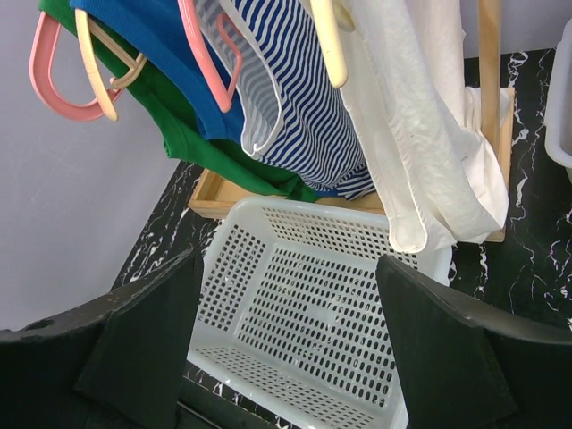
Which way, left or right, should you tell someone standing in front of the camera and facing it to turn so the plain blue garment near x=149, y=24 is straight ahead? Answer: right
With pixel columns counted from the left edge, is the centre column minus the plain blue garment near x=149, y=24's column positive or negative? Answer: positive
